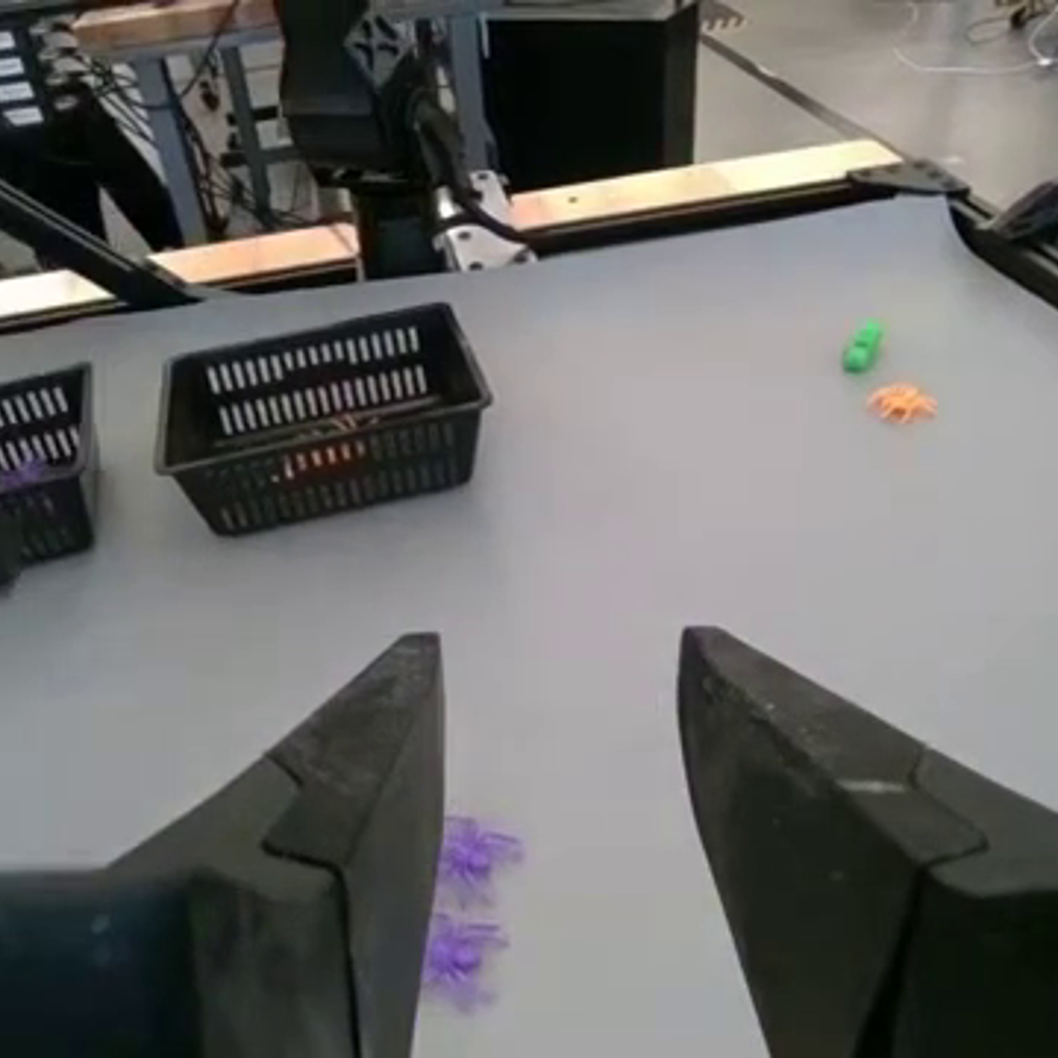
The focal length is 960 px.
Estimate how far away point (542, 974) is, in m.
0.28
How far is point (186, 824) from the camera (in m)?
0.06
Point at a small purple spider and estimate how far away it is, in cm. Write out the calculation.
Position in the image: (477, 850)
Endpoints: (456, 897), (487, 830)
Size in the image = sqrt((487 - 456)**2 + (897 - 830)**2) = 74 px
Actual size ~ 2.4 cm
Depth = focal length * actual size / size in the image = 960 * 2.4 / 74 = 31.1 cm
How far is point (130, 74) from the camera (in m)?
1.78
